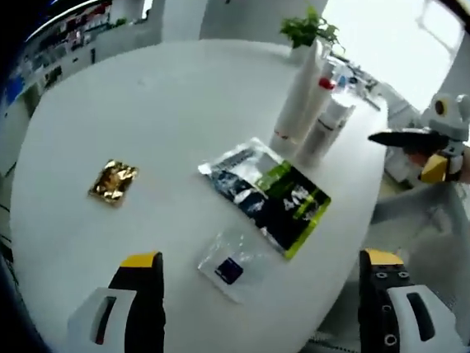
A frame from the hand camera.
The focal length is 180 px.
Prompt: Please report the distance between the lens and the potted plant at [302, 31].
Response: I'd say 671 mm.

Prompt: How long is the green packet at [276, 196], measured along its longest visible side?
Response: Best guess, 159 mm.

